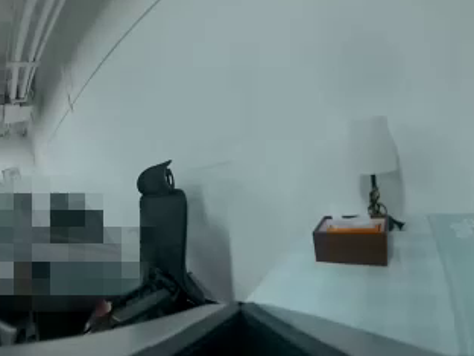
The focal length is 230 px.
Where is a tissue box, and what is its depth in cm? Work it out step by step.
Pixel: (353, 239)
Opposite edges: (313, 239), (388, 239)
Size in the image = 388 − 313 = 75 px
Physical size ≈ 19.5 cm
Distance = focal length × physical size ÷ size in the image = 230 × 19.5 ÷ 75 = 59.8 cm
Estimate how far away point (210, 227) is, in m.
1.334
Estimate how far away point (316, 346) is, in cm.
6.6
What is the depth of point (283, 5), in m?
0.790
